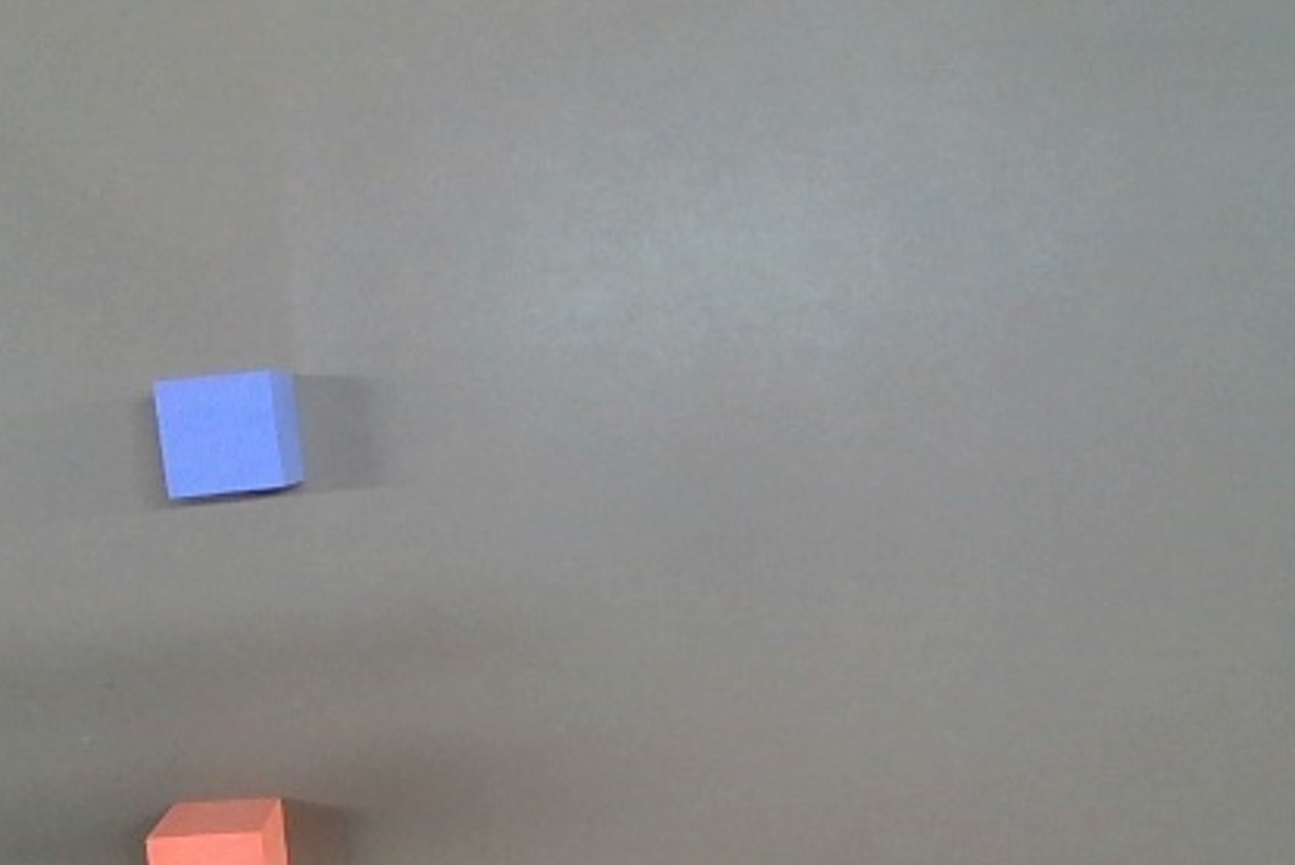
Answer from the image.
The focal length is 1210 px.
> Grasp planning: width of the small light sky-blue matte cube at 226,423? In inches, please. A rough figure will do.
approx. 3 inches
